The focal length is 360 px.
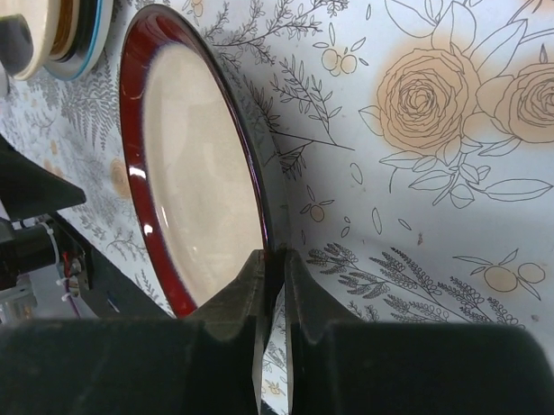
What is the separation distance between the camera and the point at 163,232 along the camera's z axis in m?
0.28

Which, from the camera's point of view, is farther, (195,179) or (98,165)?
(98,165)

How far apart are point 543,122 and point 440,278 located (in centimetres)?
7.2

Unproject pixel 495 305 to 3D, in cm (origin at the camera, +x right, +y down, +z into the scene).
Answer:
(8.9, 4.0, 14.1)

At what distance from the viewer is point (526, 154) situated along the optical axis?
0.12 m

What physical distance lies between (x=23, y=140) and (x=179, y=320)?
2.062 feet

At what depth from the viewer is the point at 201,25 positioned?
0.22 meters

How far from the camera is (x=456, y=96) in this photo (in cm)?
13.3

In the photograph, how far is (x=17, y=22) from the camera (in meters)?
0.30

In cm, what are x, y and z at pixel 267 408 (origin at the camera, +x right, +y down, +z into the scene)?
(-0.7, 15.4, 26.7)

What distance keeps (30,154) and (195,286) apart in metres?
0.43

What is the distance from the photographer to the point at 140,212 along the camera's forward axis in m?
0.28

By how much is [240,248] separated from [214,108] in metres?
0.08

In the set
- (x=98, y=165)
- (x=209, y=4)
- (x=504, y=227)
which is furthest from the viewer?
(x=98, y=165)

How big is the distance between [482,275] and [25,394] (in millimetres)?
154

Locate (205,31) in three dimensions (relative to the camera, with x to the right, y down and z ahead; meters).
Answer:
(-0.043, -0.107, 0.215)

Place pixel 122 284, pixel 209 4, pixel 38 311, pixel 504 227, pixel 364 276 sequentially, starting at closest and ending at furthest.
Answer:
pixel 504 227
pixel 364 276
pixel 209 4
pixel 122 284
pixel 38 311

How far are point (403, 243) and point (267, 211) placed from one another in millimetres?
74

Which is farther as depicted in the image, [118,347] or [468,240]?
[468,240]

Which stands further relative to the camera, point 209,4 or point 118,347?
point 209,4

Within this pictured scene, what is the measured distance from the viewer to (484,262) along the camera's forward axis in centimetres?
14.0

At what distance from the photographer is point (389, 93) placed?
5.89 inches

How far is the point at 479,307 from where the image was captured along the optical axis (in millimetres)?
146
